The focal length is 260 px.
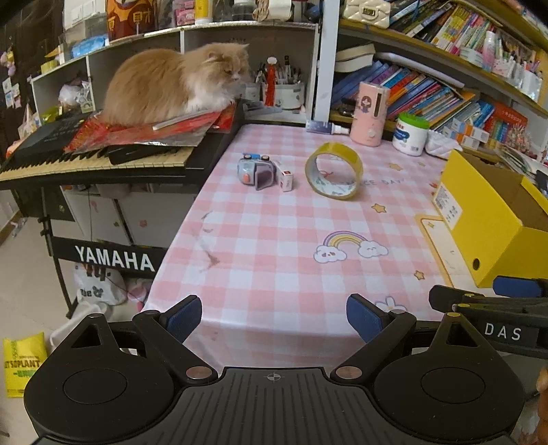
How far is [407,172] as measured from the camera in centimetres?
50.5

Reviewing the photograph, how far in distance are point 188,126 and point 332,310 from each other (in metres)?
0.43

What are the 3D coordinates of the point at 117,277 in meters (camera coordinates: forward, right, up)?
(0.942, -0.677, -0.179)

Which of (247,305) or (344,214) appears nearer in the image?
(247,305)

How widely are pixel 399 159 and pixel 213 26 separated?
624mm

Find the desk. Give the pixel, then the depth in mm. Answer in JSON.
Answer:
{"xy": [274, 260], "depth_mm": 297}

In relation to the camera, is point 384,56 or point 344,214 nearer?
point 344,214

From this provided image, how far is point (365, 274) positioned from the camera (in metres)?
0.29

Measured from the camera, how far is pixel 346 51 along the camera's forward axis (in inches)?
21.47

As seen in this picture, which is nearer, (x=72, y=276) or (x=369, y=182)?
(x=369, y=182)

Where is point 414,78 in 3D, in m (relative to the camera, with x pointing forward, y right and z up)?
(0.582, 0.421, 0.478)

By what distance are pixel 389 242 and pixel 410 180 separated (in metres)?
0.23

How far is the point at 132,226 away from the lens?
1046 mm

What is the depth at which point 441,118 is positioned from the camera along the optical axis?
63.9cm

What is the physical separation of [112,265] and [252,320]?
814 millimetres

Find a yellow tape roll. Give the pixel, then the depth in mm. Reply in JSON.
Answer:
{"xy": [334, 175], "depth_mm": 458}

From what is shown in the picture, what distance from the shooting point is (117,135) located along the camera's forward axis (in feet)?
1.45

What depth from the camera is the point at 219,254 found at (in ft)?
0.98

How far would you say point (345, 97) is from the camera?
0.65 m
